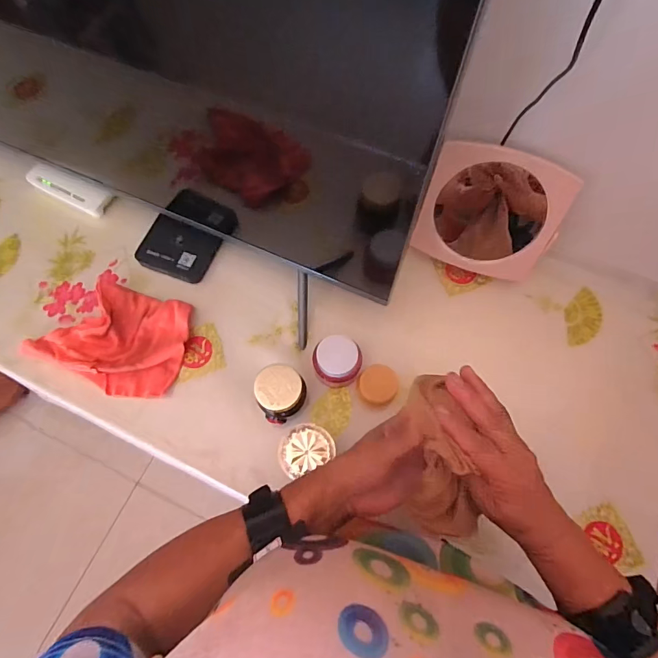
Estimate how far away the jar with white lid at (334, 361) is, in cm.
54.1
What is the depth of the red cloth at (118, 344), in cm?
56.6
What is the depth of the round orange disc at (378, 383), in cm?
53.4
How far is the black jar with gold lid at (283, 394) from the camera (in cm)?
51.3
